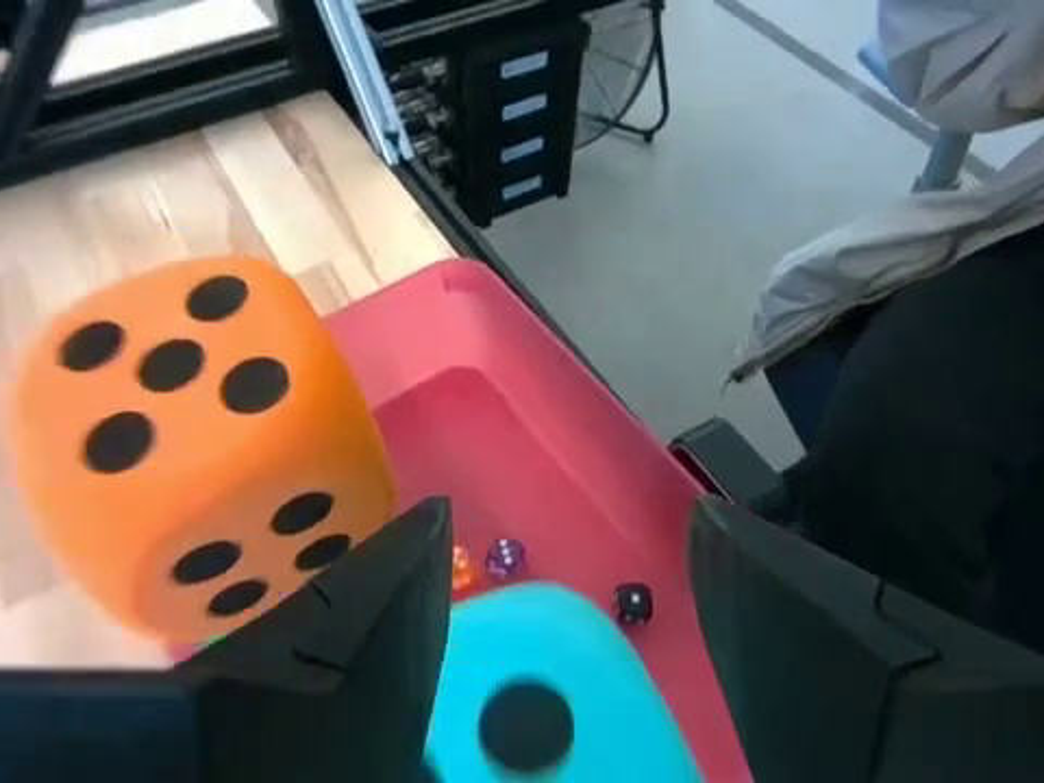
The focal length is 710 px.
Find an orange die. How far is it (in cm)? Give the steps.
Pixel: (203, 466)
Endpoints: (42, 534), (340, 355)
Size in pixels = √((340 - 42)² + (534 - 355)²) = 348 px
Actual size ≈ 7.7 cm
Depth = focal length × actual size / size in pixels = 710 × 7.7 / 348 = 15.7 cm
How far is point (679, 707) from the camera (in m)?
0.275
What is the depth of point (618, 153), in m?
1.763
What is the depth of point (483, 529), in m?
0.323
